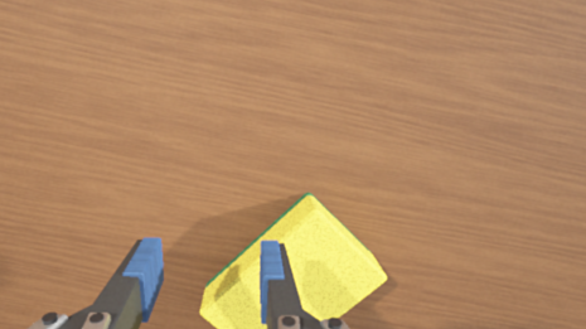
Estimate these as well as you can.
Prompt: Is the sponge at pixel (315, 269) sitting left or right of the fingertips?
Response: Right.

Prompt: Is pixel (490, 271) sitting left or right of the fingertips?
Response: Right.

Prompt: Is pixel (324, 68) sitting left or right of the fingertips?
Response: Right.

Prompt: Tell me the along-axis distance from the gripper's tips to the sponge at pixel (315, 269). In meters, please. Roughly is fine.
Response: 0.04 meters.

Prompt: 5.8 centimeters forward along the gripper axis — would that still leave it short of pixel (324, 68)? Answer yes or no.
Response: Yes.

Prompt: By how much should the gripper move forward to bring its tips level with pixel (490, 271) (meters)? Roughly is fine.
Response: 0.08 meters.

